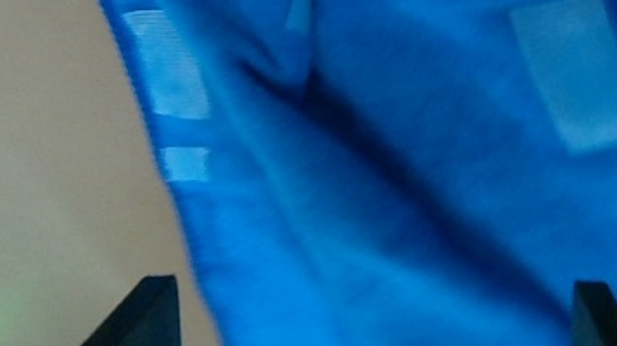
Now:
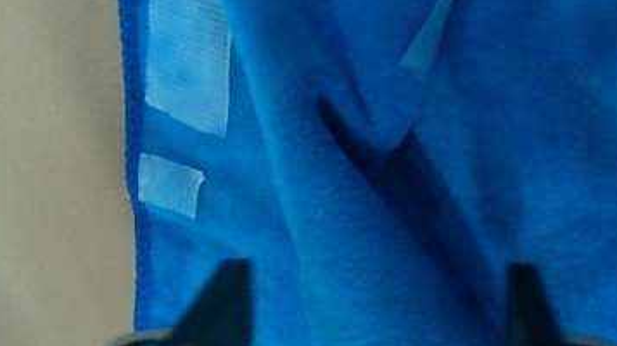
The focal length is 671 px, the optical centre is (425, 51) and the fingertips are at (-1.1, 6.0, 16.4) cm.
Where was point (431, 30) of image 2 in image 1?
[300, 4]
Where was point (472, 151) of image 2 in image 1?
[356, 74]
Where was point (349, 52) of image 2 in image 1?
[256, 31]
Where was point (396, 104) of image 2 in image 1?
[292, 54]
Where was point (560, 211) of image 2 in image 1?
[418, 94]
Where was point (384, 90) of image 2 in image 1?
[281, 47]
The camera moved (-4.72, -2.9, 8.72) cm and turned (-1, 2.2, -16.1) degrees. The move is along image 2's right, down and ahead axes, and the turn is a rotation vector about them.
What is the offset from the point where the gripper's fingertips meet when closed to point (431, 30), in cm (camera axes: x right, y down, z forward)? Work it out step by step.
Match in image 1: (300, 4)
Lens distortion: small
With the camera's turn undone = (300, 4) rotated by (1, -2.2, 16.1) degrees = (293, -45)
Disparity in x = 293 − 431 = -138 px
Pixels from centre = 293 − 425 = -132 px
Depth = (focal length × move right − pixels from centre × move ahead) / disparity = (671 × (-4.72) − (-132) × 8.72) / (-138) = (-3167.12 − (-1151.04)) / (-138) = -2016.08 / (-138) = 14.6 cm
Right of the camera = (x − centre x) × depth / focal length = (431 − 425) × 14.6 / 671 = 0.1 cm
Down from the camera = (y − centre y) × depth / focal length = (30 − 51) × 14.6 / 671 = -0.5 cm
From the fingertips = (right, down, depth) − fingertips = (0.1, -0.5, 14.6) − (-1.1, 6.0, 16.4) = (1.2, -6.5, -1.8) cm
Between the fingers? no
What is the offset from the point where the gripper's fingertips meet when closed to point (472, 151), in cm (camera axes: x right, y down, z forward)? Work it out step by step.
Match in image 1: (356, 74)
Lens distortion: small
With the camera's turn undone = (356, 74) rotated by (1, -2.2, 16.1) degrees = (328, 39)
Disparity in x = 328 − 472 = -144 px
Pixels from centre = 328 − 425 = -97 px
Depth = (focal length × move right − pixels from centre × move ahead) / disparity = (671 × (-4.72) − (-97) × 8.72) / (-144) = (-3167.12 − (-845.84)) / (-144) = -2321.28 / (-144) = 16.1 cm
Right of the camera = (x − centre x) × depth / focal length = (472 − 425) × 16.1 / 671 = 1.1 cm
Down from the camera = (y − centre y) × depth / focal length = (151 − 51) × 16.1 / 671 = 2.4 cm
From the fingertips = (right, down, depth) − fingertips = (1.1, 2.4, 16.1) − (-1.1, 6.0, 16.4) = (2.2, -3.6, -0.3) cm
Between the fingers? no
